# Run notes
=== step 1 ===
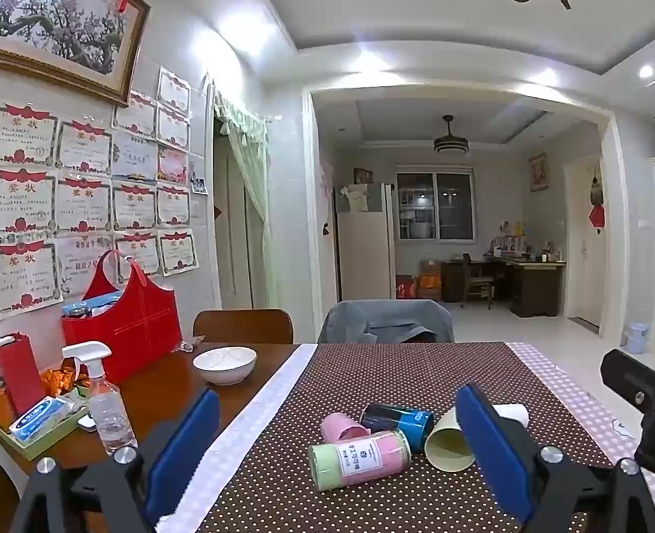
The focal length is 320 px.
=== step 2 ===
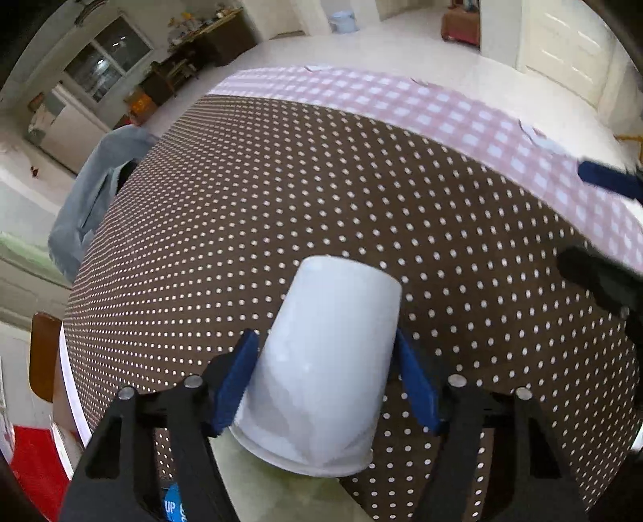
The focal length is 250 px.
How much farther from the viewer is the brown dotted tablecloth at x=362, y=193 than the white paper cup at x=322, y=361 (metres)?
0.08 m
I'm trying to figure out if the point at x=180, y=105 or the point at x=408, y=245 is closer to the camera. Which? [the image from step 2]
the point at x=408, y=245
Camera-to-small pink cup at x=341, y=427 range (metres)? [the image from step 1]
0.43 m
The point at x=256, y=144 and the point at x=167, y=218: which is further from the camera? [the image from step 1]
the point at x=256, y=144
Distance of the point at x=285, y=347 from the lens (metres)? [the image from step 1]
0.98 m
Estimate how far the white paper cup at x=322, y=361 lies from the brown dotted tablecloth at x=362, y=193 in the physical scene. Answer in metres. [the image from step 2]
0.13 m
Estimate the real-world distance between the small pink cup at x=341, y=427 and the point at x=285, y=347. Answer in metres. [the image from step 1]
0.57 m
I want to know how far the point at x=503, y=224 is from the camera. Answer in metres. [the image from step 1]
4.74 m
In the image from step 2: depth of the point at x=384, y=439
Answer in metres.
0.12 m
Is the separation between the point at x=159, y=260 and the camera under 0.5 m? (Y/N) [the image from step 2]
Y
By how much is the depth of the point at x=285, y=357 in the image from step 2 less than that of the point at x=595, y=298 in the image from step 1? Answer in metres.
2.73 m
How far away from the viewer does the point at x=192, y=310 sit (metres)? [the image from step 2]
0.19 m
